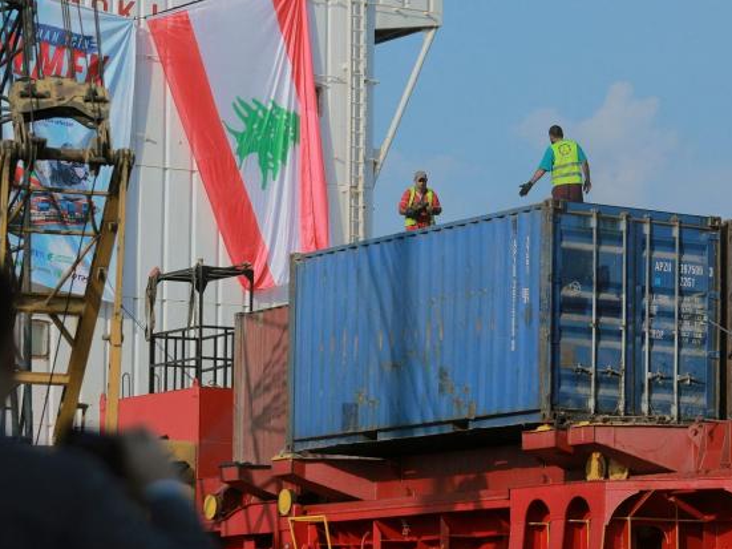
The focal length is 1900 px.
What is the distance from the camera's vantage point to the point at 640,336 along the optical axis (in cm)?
2041

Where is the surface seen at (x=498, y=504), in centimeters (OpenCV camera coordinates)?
(139, 241, 2002)

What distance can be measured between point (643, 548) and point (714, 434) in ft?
4.37

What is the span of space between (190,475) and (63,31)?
3455 cm

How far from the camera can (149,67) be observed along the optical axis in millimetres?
40537

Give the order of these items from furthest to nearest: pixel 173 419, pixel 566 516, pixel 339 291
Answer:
pixel 173 419 → pixel 339 291 → pixel 566 516

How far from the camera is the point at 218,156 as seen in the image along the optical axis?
40.9 m

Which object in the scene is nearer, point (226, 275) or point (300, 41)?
point (226, 275)

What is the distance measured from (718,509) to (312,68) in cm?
2540

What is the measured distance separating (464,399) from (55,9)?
21.2m

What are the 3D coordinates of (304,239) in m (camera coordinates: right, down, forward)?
(-1.34, -0.76, 41.66)

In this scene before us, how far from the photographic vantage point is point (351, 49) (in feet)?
141

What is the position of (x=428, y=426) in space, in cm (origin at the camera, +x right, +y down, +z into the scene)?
(70, 169, 2128)

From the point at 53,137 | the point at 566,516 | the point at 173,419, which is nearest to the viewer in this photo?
the point at 566,516

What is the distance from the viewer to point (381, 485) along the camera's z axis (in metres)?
23.4

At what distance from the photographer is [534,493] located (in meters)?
19.3

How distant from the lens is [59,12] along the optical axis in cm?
3946

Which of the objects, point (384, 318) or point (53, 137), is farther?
point (53, 137)

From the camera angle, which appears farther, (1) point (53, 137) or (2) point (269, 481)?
(1) point (53, 137)

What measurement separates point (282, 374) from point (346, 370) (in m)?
2.82

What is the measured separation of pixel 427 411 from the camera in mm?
21279

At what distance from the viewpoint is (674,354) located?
807 inches

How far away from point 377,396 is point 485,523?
230 cm
